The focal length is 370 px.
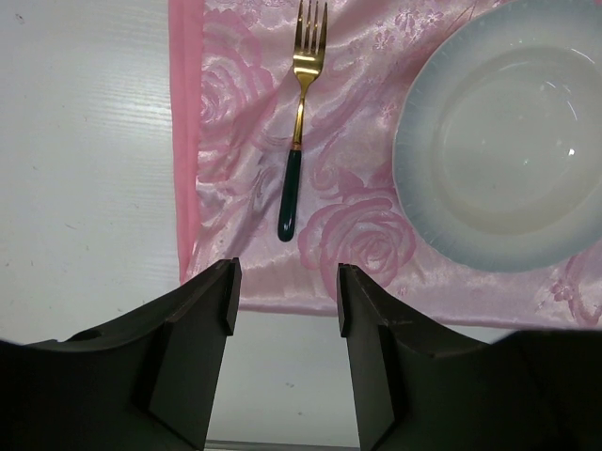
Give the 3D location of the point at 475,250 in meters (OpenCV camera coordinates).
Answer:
(0.147, 0.018, 0.309)

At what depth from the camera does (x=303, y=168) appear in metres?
0.32

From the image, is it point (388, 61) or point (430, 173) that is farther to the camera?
point (430, 173)

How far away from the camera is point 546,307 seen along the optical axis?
355 millimetres

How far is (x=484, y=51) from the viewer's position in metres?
0.27

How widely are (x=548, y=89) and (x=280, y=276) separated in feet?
0.90

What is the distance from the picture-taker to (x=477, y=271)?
34.5 cm

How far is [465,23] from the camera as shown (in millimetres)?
271

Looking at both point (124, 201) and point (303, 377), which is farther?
point (303, 377)

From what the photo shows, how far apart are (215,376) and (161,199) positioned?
0.24m

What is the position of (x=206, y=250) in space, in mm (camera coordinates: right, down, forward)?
(-85, 19, 334)

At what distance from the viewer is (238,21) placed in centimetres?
28.2

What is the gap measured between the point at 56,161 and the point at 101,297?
0.13 metres

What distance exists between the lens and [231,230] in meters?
0.33

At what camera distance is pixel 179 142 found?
1.016 feet

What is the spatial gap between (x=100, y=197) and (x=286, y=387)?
26.5 cm

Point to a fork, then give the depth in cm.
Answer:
[299,122], 29.9 cm

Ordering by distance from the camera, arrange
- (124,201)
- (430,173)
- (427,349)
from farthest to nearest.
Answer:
(124,201)
(430,173)
(427,349)
